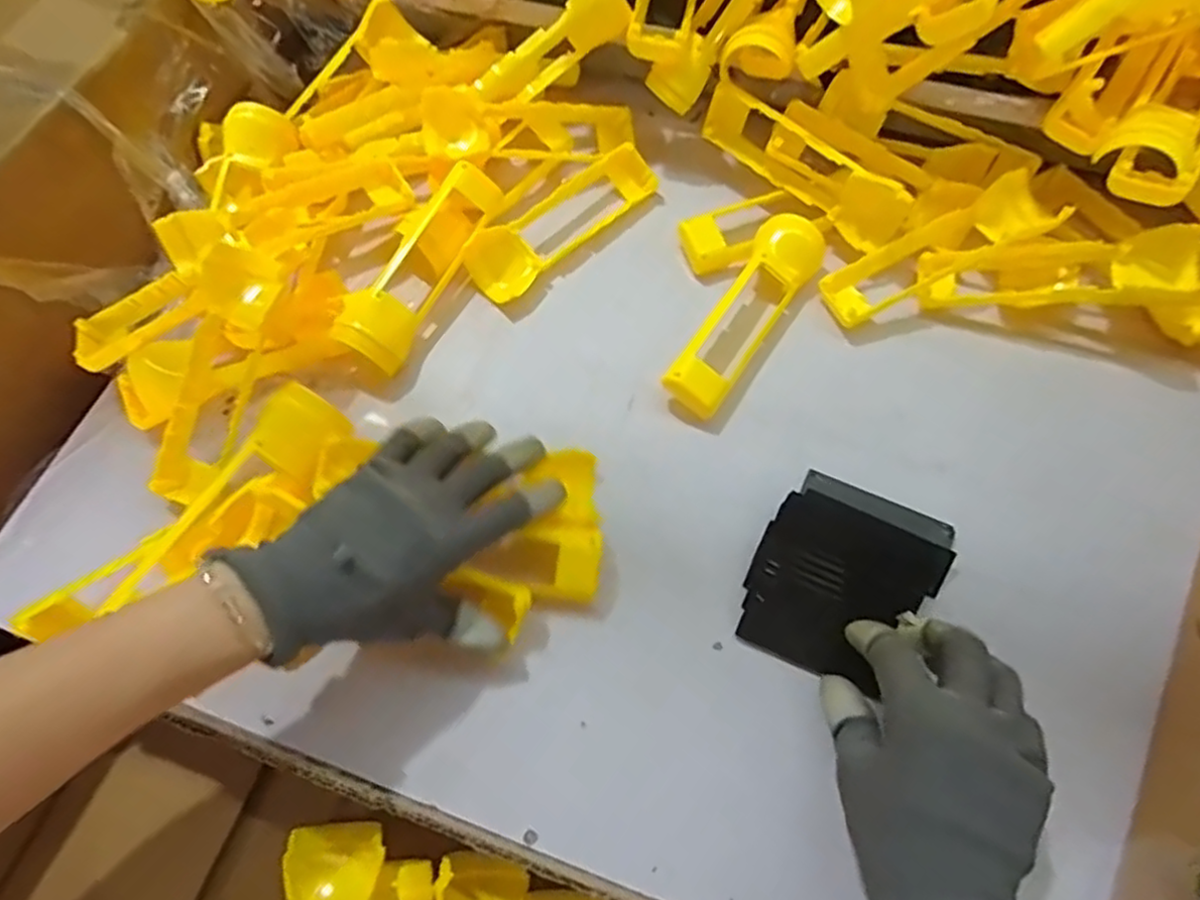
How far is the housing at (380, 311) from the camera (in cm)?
48.6
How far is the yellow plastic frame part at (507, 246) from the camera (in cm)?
51.7
